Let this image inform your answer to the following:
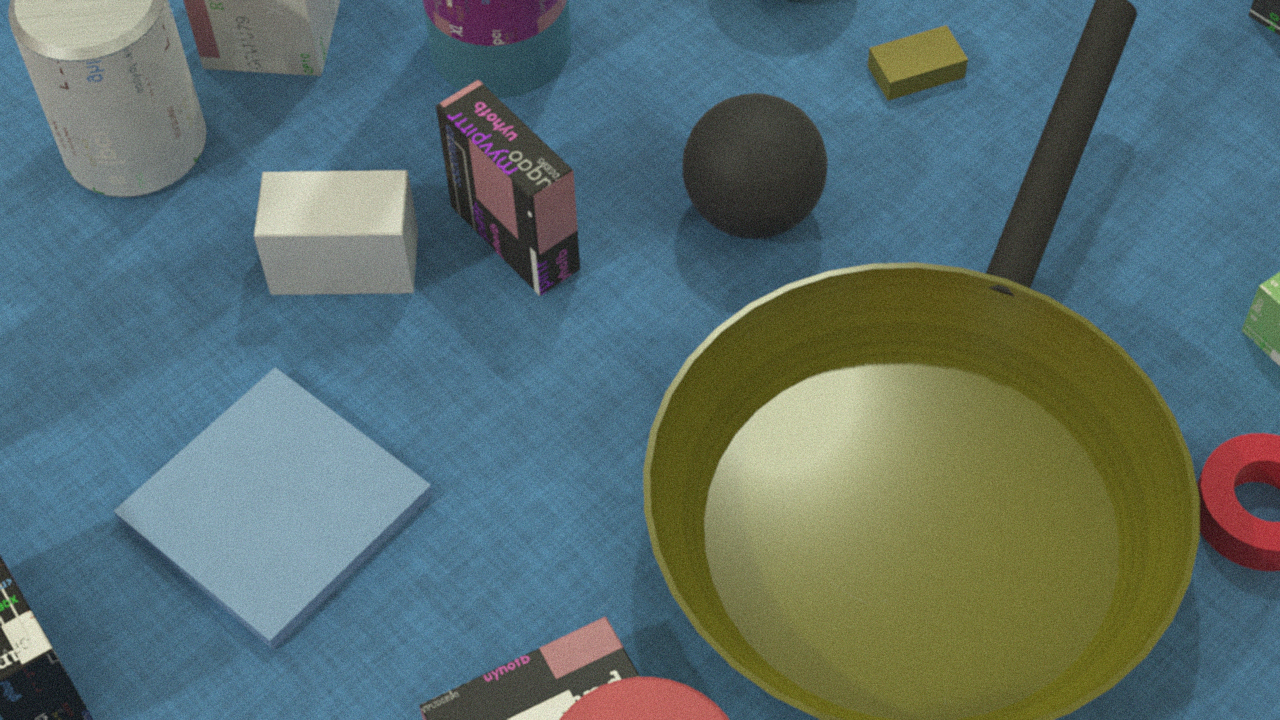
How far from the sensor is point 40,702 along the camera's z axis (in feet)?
2.74

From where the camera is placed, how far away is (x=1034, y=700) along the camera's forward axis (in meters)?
0.85

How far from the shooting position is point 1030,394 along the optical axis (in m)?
0.95

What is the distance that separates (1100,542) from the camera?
0.91 metres

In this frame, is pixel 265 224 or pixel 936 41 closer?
pixel 265 224

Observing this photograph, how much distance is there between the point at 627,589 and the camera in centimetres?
90.2

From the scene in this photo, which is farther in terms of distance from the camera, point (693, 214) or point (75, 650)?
point (693, 214)

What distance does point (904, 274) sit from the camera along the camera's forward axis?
94.5 cm

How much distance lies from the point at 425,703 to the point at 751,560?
0.529 ft

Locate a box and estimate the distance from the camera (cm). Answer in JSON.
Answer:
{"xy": [337, 232], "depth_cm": 95.7}

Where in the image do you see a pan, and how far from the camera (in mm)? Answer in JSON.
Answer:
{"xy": [930, 476], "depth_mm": 927}

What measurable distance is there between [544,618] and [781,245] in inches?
9.23

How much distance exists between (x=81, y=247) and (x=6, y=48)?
149 mm

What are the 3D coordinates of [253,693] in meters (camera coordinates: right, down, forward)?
(-0.167, 0.145, 0.877)

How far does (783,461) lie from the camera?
93.3cm

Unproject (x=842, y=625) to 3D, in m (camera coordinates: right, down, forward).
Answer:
(0.089, 0.116, 0.886)

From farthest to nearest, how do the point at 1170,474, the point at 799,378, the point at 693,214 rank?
the point at 693,214 → the point at 799,378 → the point at 1170,474

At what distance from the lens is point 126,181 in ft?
3.34

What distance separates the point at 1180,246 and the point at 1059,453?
143 mm
